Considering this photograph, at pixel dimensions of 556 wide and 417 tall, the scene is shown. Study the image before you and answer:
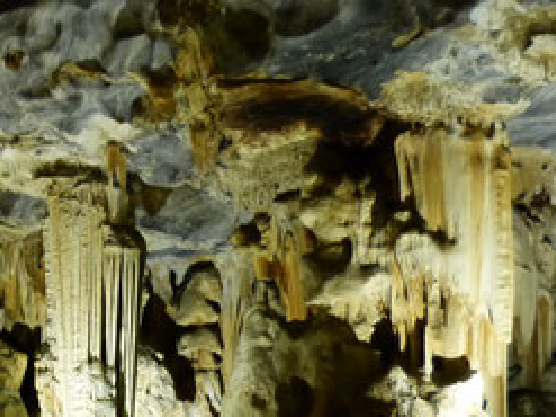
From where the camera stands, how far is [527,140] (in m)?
15.9

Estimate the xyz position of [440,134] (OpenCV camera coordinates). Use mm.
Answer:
(1926, -889, 13963)

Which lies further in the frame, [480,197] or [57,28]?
[480,197]

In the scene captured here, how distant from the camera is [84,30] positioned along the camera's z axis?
38.1 ft

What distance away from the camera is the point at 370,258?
14071mm

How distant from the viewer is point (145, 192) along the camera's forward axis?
55.6 ft

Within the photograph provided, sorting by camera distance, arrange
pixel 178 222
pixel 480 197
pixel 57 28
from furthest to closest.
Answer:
pixel 178 222 → pixel 480 197 → pixel 57 28

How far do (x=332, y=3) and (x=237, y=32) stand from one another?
1.09 meters

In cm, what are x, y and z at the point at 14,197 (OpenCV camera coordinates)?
(-411, -20, 1670)

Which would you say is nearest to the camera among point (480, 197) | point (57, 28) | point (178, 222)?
point (57, 28)

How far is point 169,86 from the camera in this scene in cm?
1264

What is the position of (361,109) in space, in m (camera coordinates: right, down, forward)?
(0.98, -1.20, 13.84)

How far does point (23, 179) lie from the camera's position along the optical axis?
1571 centimetres

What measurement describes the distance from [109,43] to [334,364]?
14.7 ft

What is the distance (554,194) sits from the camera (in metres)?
18.1

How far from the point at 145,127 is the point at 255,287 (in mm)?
4616

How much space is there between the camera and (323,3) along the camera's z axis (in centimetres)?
1124

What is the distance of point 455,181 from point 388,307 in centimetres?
173

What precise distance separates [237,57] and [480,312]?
419 centimetres

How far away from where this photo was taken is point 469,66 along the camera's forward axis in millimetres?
12729

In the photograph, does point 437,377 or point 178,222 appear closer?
point 437,377

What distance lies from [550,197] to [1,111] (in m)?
9.13
